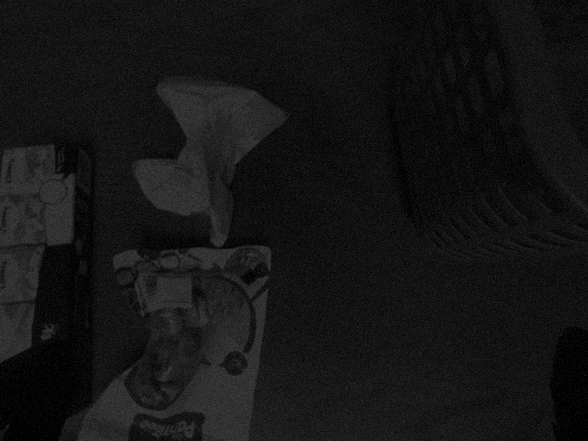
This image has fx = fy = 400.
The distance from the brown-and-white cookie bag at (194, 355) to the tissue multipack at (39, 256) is 17.3 cm.
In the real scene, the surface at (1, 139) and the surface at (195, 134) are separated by 24.0 cm, point to point.
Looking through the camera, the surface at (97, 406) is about 33.5 cm away.
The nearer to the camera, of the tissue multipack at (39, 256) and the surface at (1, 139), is the tissue multipack at (39, 256).
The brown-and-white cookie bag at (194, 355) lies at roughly 36.6 cm from the camera.
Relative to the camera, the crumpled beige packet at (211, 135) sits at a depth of 40.5 cm.
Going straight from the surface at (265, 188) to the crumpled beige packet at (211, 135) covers 8.4 cm.
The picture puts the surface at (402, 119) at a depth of 41.1 cm.
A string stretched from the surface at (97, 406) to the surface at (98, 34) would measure 43.2 cm.
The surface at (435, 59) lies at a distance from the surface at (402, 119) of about 11.5 cm.
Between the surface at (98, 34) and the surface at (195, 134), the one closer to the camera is the surface at (195, 134).
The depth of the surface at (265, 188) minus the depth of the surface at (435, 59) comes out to 14.7 cm.
